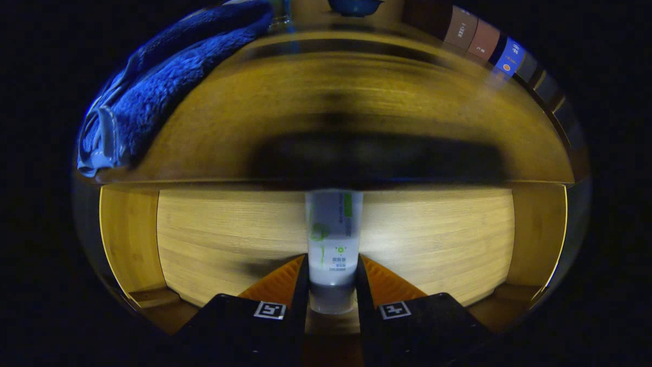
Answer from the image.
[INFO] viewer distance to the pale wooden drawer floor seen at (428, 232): 5.3 inches
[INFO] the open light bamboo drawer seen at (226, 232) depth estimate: 5.7 inches
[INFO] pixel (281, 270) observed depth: 4.5 inches
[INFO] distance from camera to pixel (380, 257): 5.3 inches
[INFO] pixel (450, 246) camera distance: 5.1 inches
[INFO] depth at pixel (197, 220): 5.8 inches
